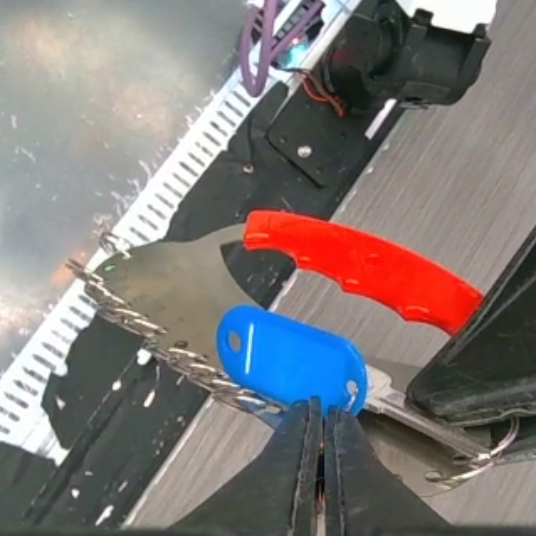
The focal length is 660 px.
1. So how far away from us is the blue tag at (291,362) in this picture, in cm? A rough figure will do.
About 16 cm from the camera.
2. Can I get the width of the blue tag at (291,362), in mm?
It's about 19 mm across.
